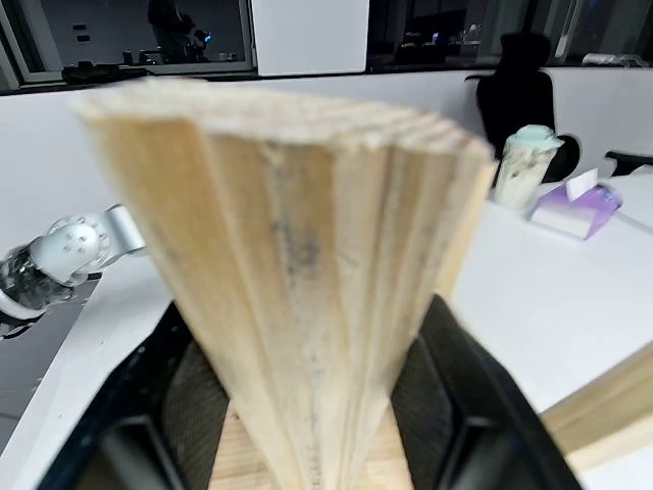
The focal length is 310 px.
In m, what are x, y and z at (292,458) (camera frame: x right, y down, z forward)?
(-0.006, 0.050, 0.080)

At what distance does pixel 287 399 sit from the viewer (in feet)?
0.225

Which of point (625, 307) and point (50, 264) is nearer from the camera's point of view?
point (50, 264)

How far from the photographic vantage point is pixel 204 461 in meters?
0.068

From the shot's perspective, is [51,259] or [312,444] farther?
[51,259]

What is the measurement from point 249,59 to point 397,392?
1603 millimetres

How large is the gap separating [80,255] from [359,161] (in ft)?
1.152

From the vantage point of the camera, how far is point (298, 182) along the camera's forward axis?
0.053 m

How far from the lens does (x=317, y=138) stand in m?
0.051

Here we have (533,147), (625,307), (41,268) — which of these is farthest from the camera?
(533,147)

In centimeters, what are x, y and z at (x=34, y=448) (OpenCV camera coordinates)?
(-26.4, 17.3, 28.2)

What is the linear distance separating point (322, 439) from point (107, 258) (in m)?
0.343

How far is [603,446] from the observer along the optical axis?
120mm

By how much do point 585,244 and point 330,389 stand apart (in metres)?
0.666

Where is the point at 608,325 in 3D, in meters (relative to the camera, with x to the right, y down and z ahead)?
(0.365, 0.077, 0.386)

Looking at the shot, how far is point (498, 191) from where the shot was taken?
2.215 feet

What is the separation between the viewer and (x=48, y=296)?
30.9 cm

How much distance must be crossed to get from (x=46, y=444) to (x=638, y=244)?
87.5 cm

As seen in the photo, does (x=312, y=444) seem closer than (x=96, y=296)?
Yes

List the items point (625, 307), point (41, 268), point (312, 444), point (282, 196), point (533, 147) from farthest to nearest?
1. point (533, 147)
2. point (625, 307)
3. point (41, 268)
4. point (312, 444)
5. point (282, 196)

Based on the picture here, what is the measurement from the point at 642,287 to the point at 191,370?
0.625m

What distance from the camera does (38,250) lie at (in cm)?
29.8

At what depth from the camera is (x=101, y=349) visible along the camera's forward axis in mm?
381
